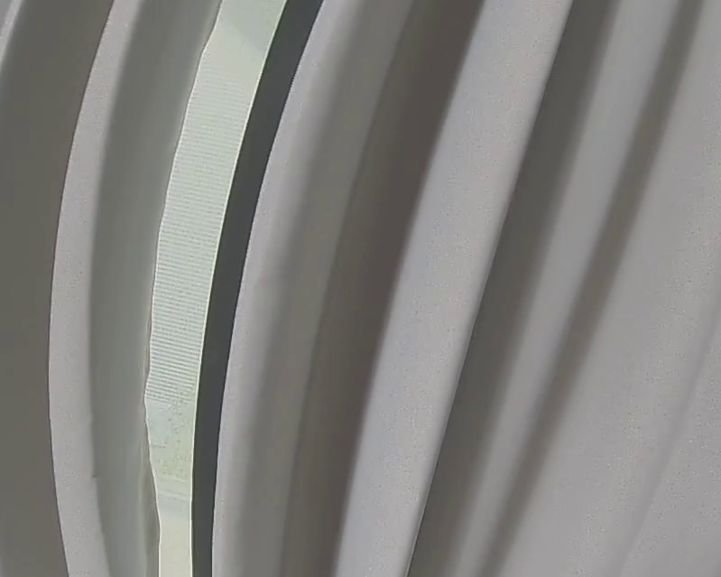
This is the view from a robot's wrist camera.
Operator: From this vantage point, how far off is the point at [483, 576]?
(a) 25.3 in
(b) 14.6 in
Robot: (b)
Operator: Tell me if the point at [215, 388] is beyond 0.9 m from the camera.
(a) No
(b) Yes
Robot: (a)
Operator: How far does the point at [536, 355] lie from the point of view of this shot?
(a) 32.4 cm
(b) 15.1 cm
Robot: (a)
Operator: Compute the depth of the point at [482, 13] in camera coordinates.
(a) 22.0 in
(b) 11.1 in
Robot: (b)
